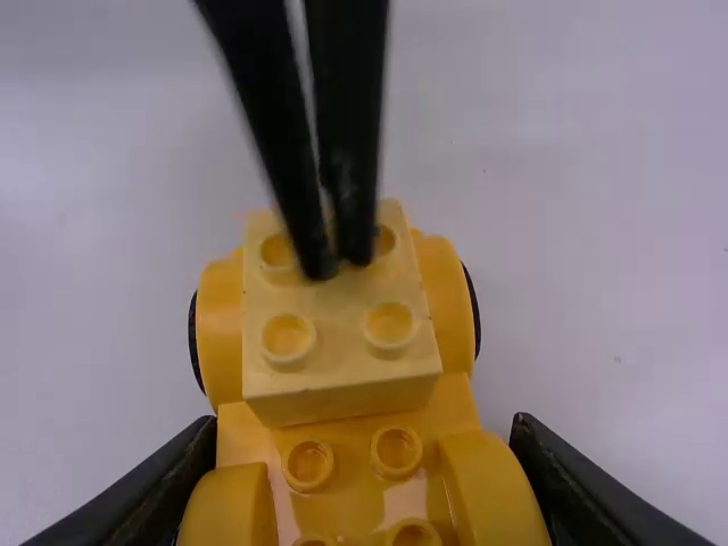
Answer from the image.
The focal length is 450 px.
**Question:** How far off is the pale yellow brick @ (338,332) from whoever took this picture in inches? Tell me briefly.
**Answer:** From the viewpoint of this photo, the pale yellow brick @ (338,332) is 2.9 inches away.

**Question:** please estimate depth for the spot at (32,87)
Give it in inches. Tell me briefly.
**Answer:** The estimated depth of the spot at (32,87) from the camera is 7.5 inches.

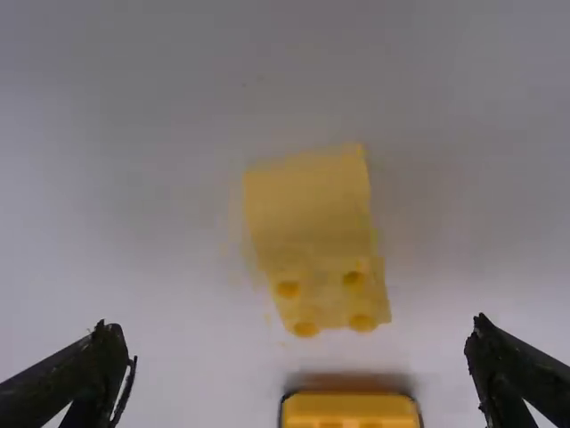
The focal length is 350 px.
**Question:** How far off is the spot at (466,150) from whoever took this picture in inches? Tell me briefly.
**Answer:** From the viewpoint of this photo, the spot at (466,150) is 3.4 inches away.

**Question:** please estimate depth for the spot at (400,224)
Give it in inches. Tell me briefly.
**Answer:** The estimated depth of the spot at (400,224) from the camera is 4.0 inches.

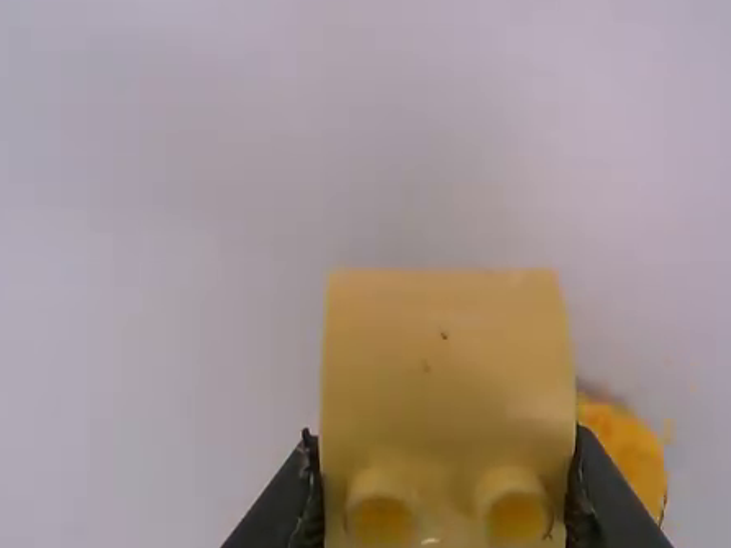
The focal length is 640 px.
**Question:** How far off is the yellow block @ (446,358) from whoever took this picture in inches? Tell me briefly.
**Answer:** From the viewpoint of this photo, the yellow block @ (446,358) is 3.2 inches away.

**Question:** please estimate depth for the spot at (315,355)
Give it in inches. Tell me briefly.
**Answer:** The estimated depth of the spot at (315,355) from the camera is 7.8 inches.

